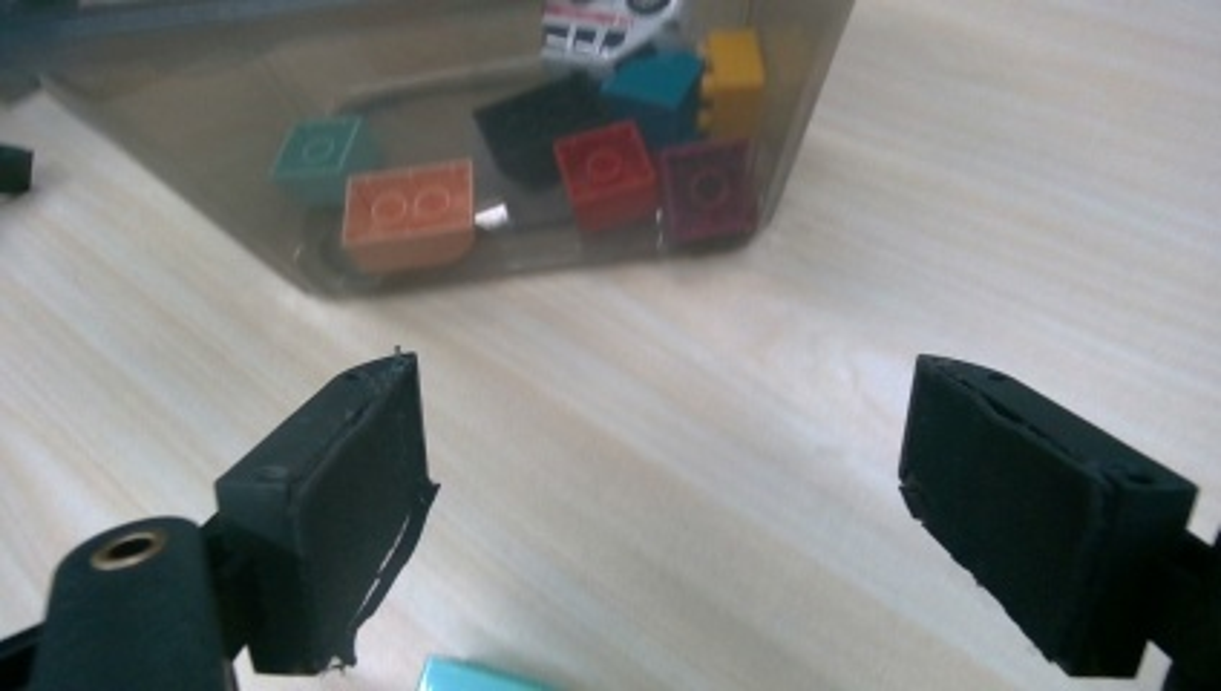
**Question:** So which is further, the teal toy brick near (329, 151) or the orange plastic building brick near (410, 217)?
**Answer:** orange plastic building brick

